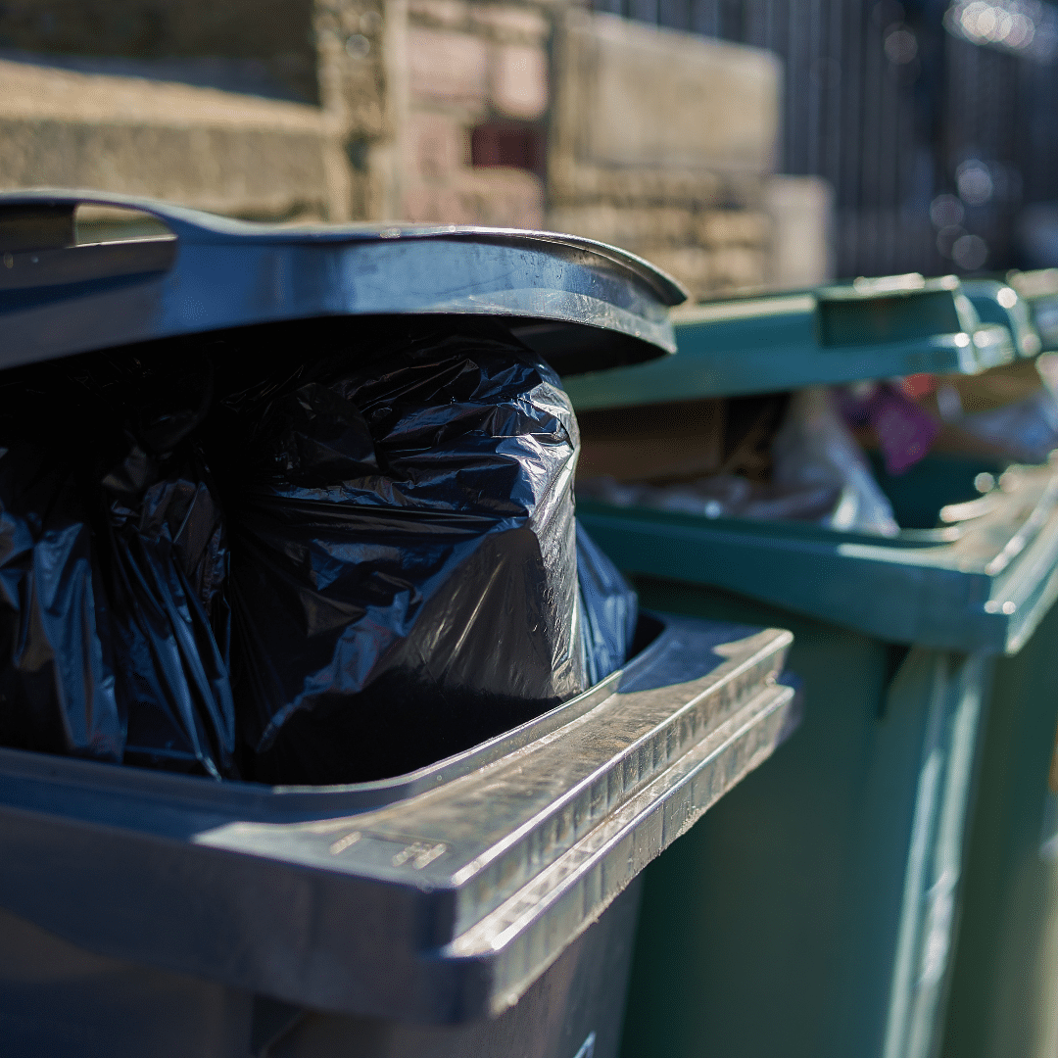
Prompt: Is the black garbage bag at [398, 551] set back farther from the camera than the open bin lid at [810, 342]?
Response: no

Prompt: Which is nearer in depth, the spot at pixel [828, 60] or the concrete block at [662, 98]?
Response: the concrete block at [662, 98]

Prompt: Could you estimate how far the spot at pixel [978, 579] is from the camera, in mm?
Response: 1771 millimetres

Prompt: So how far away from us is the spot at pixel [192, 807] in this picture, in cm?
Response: 129.9 centimetres

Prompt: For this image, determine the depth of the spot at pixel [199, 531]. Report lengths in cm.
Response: 145.1 centimetres

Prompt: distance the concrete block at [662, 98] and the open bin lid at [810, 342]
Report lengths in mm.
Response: 1619 millimetres

